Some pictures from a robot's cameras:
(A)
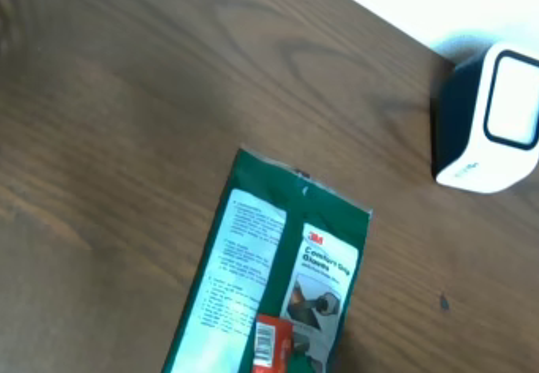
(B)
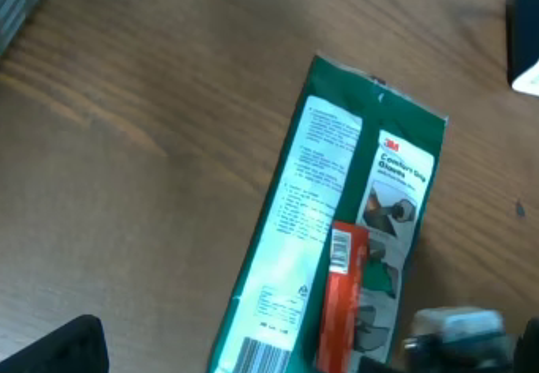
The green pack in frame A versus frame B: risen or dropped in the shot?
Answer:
Dropped.
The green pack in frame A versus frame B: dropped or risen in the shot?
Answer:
Dropped.
